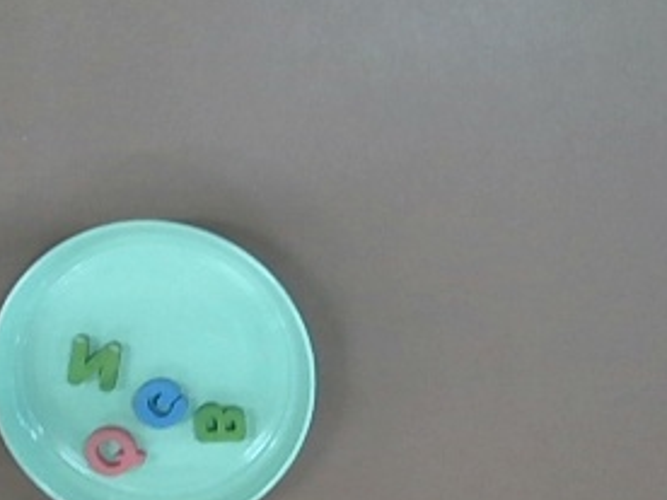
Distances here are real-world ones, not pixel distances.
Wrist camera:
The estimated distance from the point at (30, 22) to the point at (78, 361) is 0.200 meters.
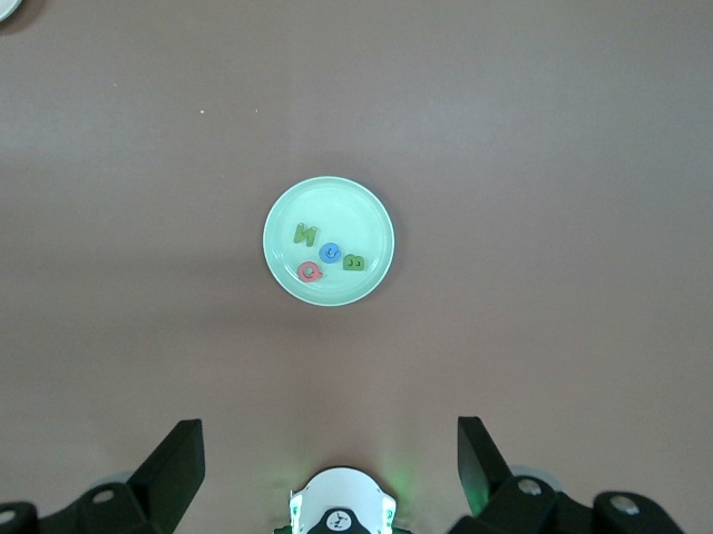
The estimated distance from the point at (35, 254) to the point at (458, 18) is 0.751 meters.
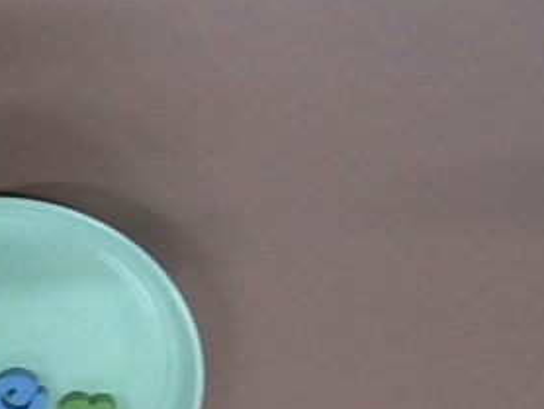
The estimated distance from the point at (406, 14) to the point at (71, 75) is 0.159 meters.
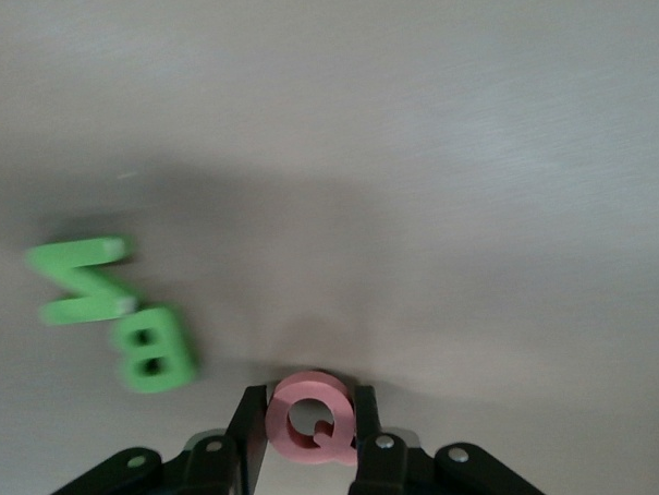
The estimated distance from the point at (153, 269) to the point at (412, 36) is 0.124 meters.
